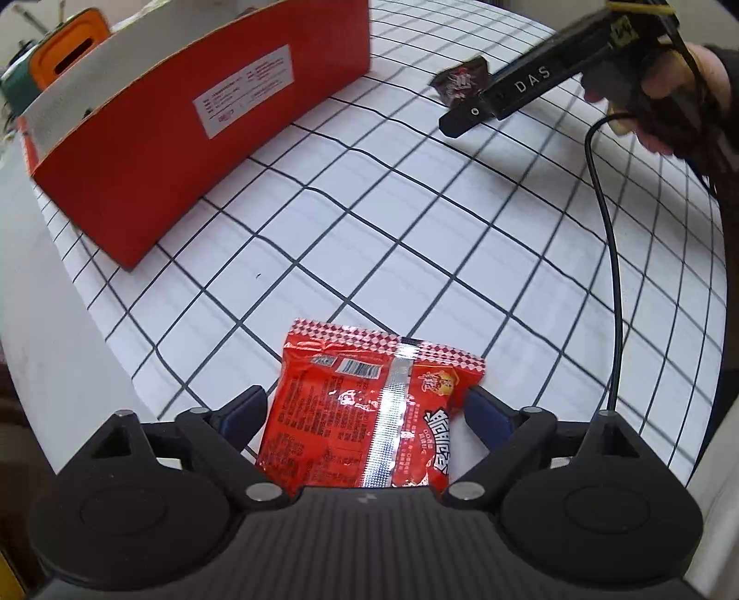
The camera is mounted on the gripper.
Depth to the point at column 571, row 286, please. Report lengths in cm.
18.6 cm.
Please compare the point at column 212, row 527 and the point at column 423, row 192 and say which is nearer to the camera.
The point at column 212, row 527.
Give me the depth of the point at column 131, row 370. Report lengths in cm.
17.6 cm.
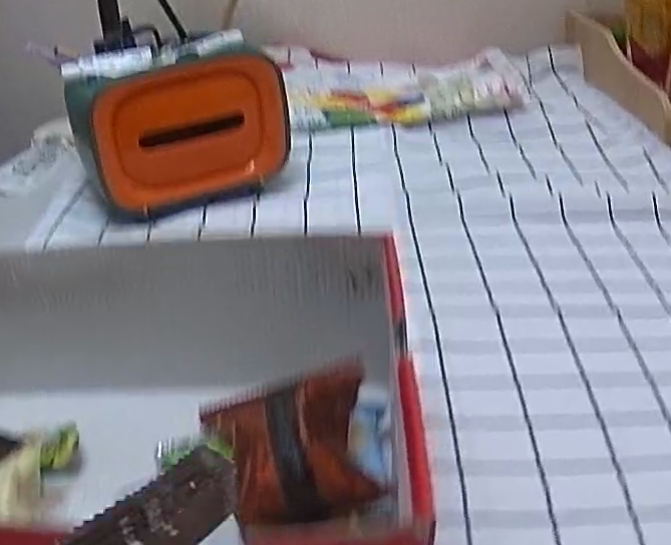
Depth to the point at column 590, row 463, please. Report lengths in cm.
40.3 cm.
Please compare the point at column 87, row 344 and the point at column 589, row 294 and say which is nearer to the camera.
The point at column 87, row 344.
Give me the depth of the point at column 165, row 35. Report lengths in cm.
103.8 cm.
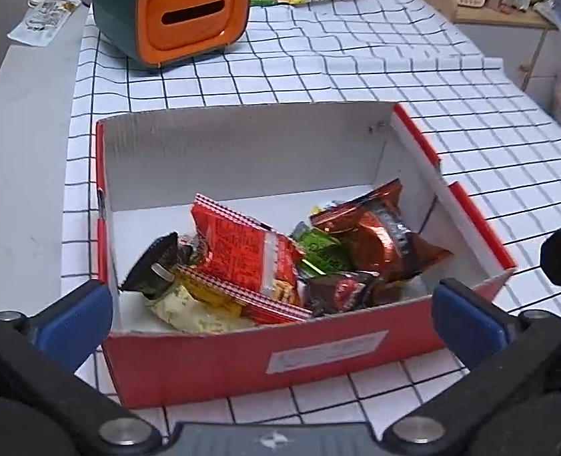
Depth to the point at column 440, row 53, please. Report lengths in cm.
79.4 cm.
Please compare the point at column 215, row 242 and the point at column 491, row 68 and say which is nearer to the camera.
The point at column 215, row 242.
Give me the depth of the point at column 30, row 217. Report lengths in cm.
44.1 cm.
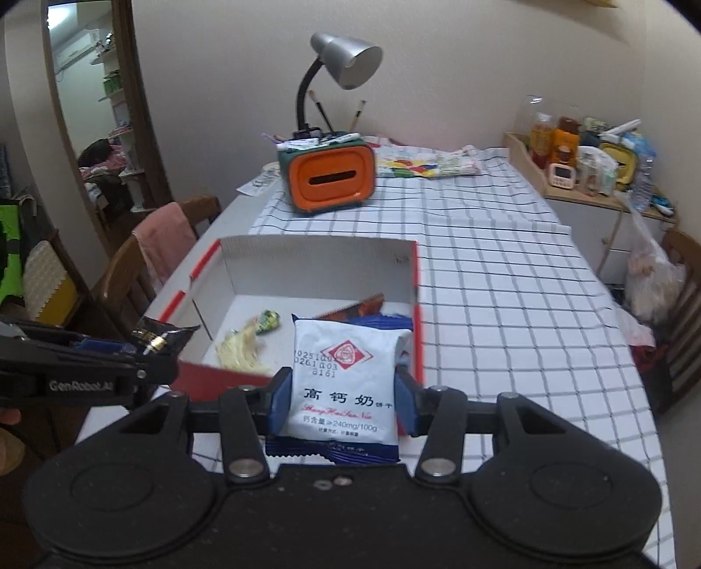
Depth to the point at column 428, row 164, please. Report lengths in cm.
82.9 cm.
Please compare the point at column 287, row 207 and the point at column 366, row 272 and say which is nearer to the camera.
The point at column 366, row 272.
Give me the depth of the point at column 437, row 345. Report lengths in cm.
40.9 cm.
